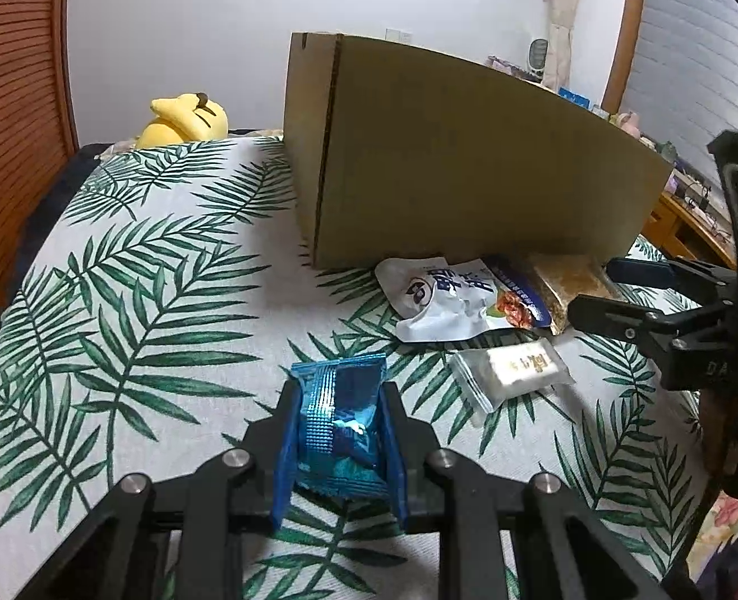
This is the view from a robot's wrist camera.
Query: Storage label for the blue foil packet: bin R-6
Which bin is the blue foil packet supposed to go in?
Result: The blue foil packet should go in bin R-6.
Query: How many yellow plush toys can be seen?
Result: There is one yellow plush toy in view.
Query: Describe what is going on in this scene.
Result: A black gripper is holding a small shiny packet above a table covered with a leaf-patterned cloth. Several other wrapped packets lie in front of a large brown cardboard structure, and part of another robot arm is visible on the right. A soft toy sits at the far end of the table.
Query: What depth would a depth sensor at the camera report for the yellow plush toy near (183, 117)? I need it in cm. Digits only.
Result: 64
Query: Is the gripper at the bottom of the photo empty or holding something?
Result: Holding something
